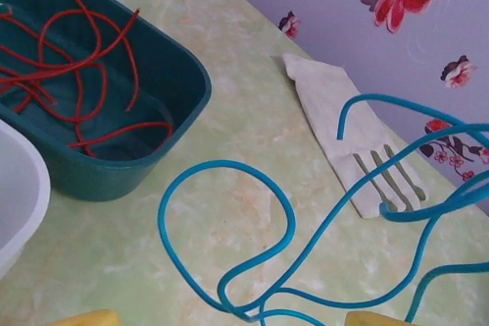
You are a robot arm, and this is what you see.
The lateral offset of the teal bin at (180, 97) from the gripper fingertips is 50 mm to the left.
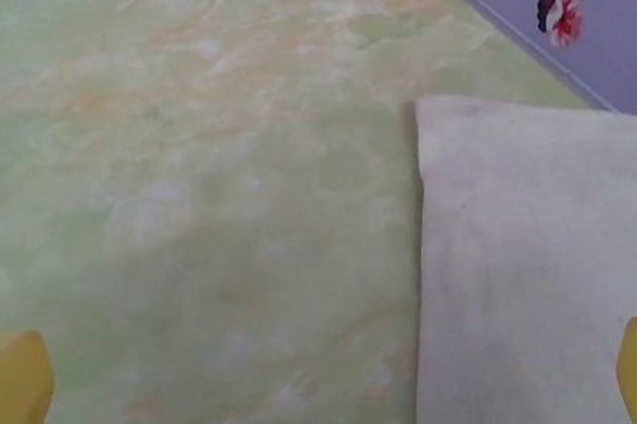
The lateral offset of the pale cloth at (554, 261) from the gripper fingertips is 79 mm to the right.
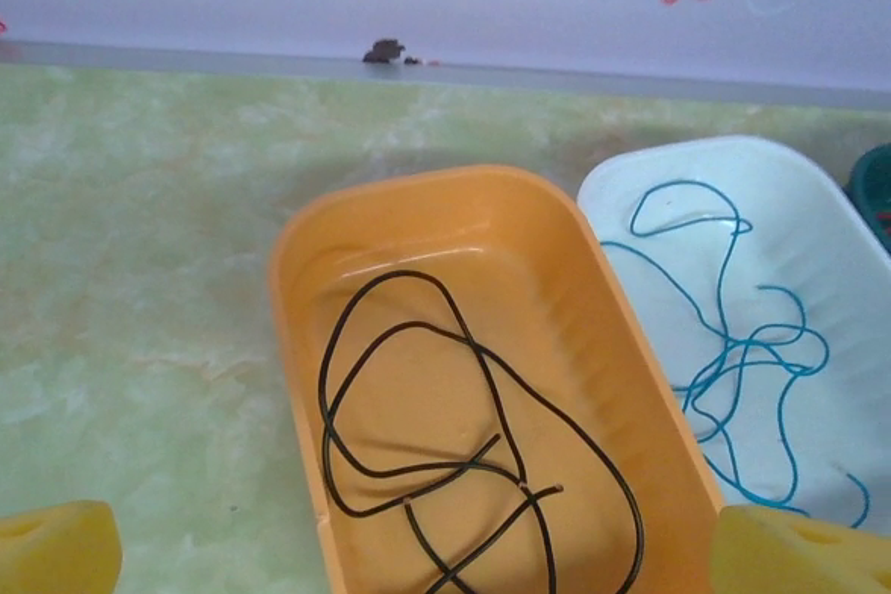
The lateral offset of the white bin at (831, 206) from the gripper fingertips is 238 mm to the right.
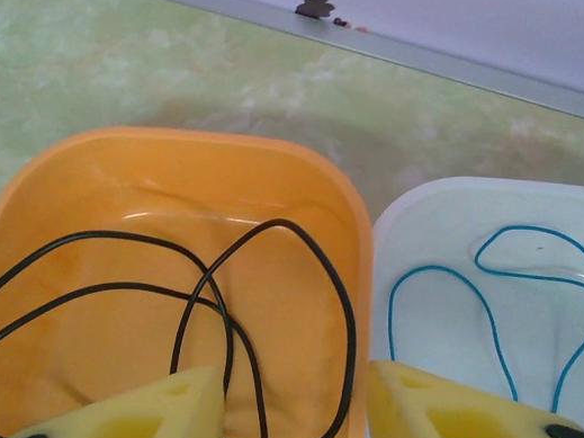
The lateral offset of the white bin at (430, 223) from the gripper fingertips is 66 mm to the right.
